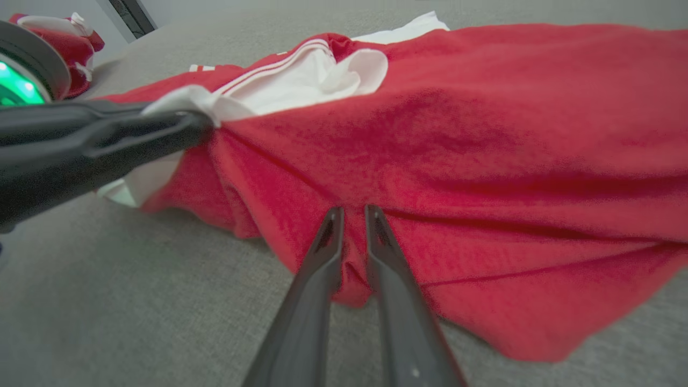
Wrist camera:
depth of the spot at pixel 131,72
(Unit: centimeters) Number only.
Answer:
29.9
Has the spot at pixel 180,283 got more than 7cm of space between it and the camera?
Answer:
yes
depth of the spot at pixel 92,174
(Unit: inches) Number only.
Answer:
3.1
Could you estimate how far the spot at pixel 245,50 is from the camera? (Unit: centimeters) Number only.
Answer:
27.0
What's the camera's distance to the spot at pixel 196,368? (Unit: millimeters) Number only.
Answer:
103
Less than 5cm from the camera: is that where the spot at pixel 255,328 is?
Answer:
no
